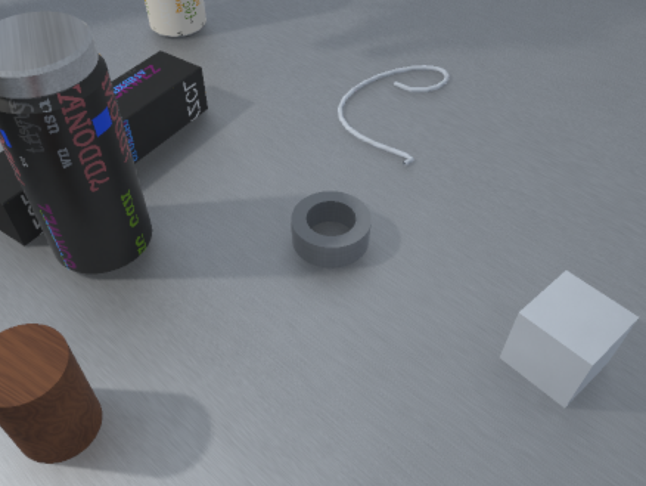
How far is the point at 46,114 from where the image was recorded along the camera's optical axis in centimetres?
29.8

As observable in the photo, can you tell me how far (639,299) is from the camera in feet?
1.253

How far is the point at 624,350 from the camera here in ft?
1.169

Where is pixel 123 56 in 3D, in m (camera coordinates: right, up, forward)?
(-0.180, 0.167, 0.563)

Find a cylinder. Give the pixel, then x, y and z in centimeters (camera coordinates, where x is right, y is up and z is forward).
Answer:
(36, 392), at (-12.6, -6.6, 26.5)

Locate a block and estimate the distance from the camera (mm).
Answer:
[567, 337], 310 mm

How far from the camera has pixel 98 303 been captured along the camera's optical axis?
0.373m

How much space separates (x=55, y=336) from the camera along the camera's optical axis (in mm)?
286

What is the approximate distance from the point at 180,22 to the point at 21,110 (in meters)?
0.307

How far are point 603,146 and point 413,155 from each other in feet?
0.474

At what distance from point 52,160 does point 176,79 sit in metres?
0.175

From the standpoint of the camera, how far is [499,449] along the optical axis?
31.4cm

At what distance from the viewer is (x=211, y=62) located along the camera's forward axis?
0.558 meters

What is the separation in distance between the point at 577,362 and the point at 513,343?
3.7cm

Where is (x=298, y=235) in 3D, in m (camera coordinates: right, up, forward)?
(-0.015, 0.004, 0.389)

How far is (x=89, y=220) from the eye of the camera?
350mm
